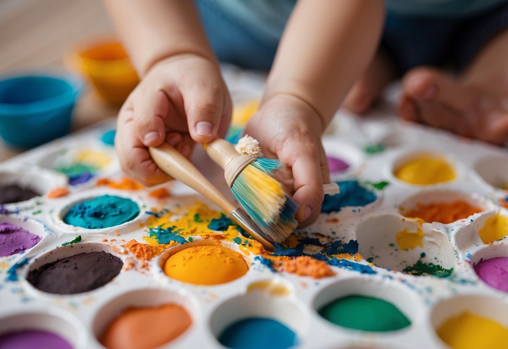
From the viewpoint of this photo, the round paint well at column 405, row 245 is 44.7 cm away.
Along the camera's viewing axis, pixel column 46, row 275 is 39.7 cm out.
The distance between the camera and the yellow plastic cup at column 105, row 69 comes out to 66.4 cm.
The vector from the yellow plastic cup at column 105, row 69 to the round paint well at column 405, row 245 has a length of 33.2 cm.
Looking at pixel column 167, row 102 and pixel column 188, row 291, the one further back is pixel column 167, row 102.
Pixel column 95, row 262 sits 40.4 cm from the camera.
From the look of it, the paintbrush at column 259, row 188 is 39.7 cm from the camera.
The segment joining pixel column 188, row 291 and the paintbrush at column 259, row 188 has a length of 6.3 cm.
